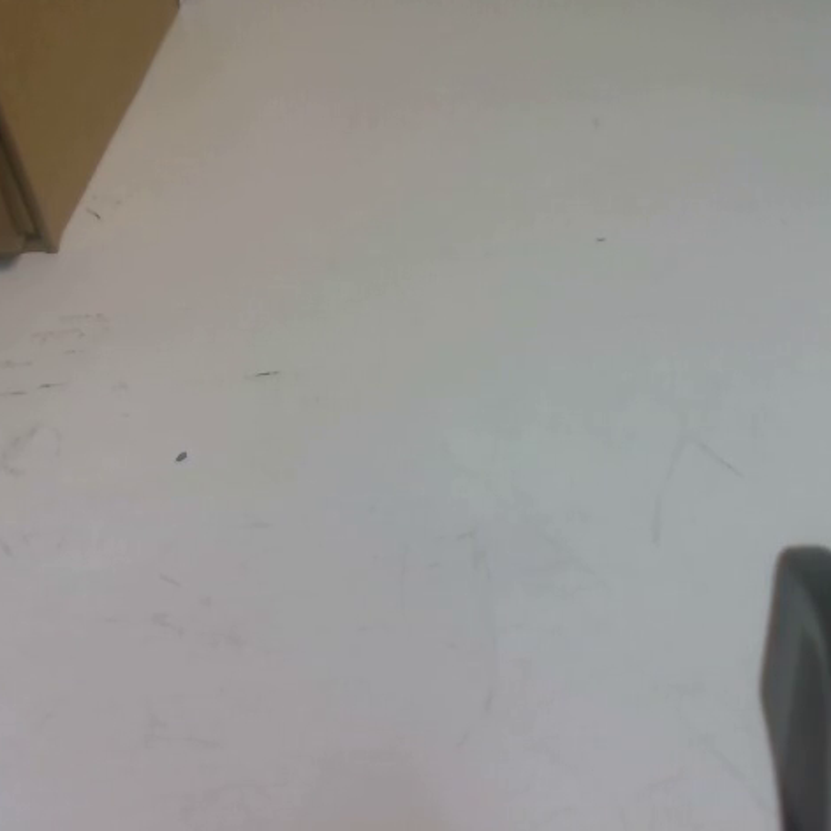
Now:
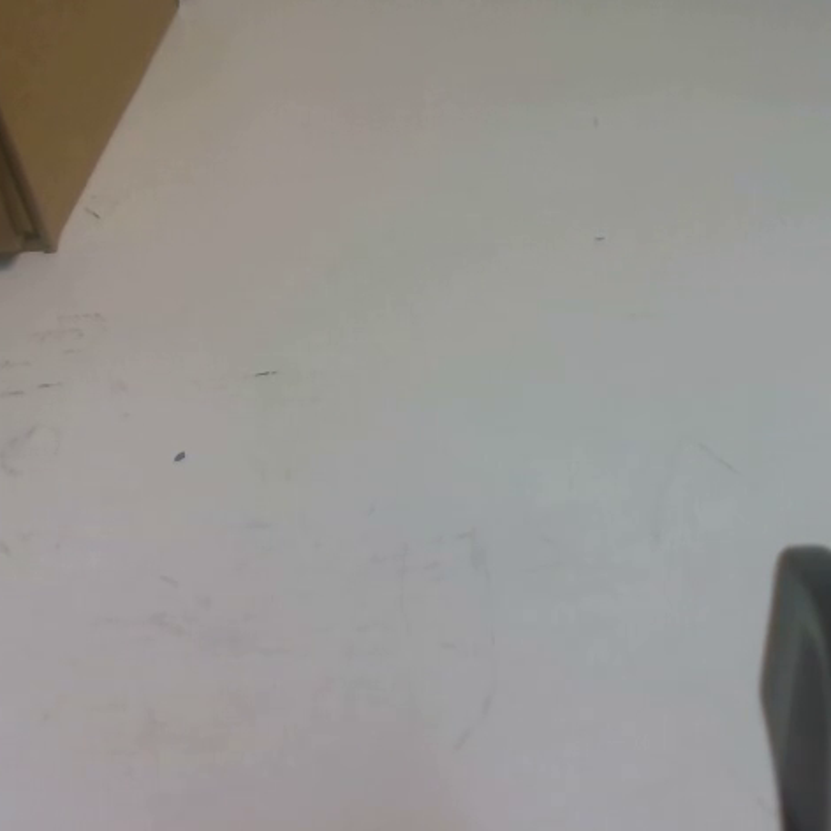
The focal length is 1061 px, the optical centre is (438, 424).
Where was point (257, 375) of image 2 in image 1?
[258, 375]
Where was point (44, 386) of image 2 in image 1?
[46, 386]
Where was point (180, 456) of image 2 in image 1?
[181, 457]
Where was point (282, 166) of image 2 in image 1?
[283, 165]
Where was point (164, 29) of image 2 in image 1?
[165, 28]
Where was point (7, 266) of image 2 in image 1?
[9, 267]
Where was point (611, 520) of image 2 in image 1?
[611, 518]
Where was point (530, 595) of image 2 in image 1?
[530, 594]
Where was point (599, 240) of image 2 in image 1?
[599, 238]
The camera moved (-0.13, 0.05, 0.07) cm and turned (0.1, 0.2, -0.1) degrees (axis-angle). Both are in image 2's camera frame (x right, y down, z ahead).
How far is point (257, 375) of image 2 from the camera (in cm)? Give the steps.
Match in image 1: (258, 375)
Lens distortion: small
Without the rotation = (258, 375) rotated by (-0.1, -0.2, 0.1) degrees = (254, 377)
Parallax in x = 254 - 257 = -3 px, too small to triangulate
Estimated depth ≈ 37.3 cm
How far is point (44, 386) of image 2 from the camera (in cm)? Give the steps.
Match in image 1: (46, 386)
Lens distortion: small
Without the rotation = (46, 386) rotated by (-0.1, -0.2, 0.1) degrees = (42, 387)
Parallax in x = 42 - 44 = -2 px, too small to triangulate
Estimated depth ≈ 38.1 cm
